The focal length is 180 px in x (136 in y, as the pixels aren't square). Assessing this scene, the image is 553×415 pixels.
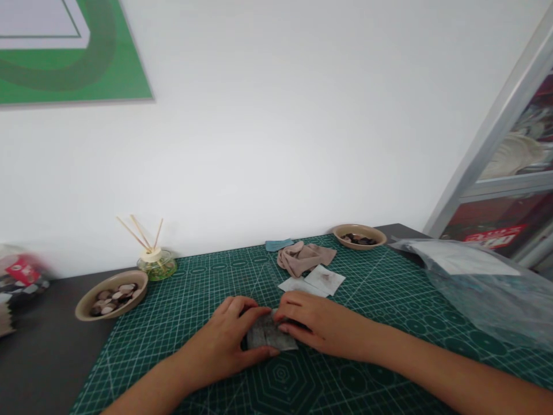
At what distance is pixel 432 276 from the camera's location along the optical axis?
38.3cm

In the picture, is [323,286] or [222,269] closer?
[323,286]

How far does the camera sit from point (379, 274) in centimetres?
39.6

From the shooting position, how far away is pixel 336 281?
1.221 feet

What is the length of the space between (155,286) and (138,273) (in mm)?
53

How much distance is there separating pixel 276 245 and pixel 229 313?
0.799 feet

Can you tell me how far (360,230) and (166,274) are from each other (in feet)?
1.574

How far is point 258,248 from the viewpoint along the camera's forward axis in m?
0.474

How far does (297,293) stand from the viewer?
0.944 feet

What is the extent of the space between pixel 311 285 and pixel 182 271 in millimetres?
283

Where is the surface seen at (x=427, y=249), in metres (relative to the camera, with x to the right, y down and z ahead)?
(0.312, 0.119, 0.431)

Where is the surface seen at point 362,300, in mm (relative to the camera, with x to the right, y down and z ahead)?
(145, 214, 335)

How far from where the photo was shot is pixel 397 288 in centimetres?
36.3

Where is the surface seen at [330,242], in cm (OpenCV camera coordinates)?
(13.7, 12.4, 50.2)

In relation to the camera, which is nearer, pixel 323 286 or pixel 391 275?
pixel 323 286

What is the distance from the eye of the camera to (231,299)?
0.281 metres

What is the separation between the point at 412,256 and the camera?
0.453 meters

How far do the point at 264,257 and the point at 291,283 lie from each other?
0.106m

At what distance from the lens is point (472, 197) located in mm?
639

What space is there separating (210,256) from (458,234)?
1.086 metres
